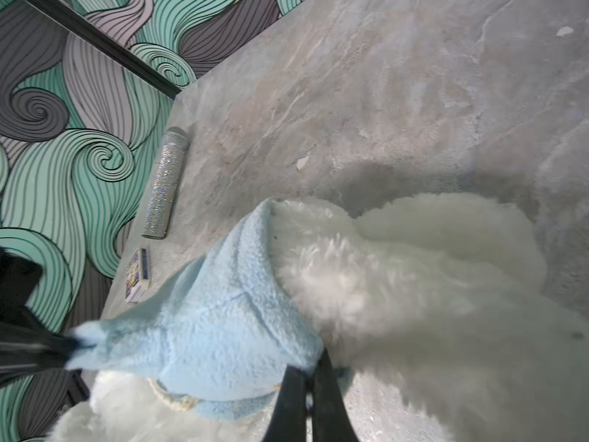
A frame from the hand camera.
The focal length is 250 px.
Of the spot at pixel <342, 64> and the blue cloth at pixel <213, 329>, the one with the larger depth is the spot at pixel <342, 64>.
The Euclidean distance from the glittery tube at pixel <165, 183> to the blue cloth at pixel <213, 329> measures 49.7 centimetres.
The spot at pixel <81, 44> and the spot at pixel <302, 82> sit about 64.1 centimetres from each other.
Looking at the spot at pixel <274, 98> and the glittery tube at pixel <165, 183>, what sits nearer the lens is the spot at pixel <274, 98>.
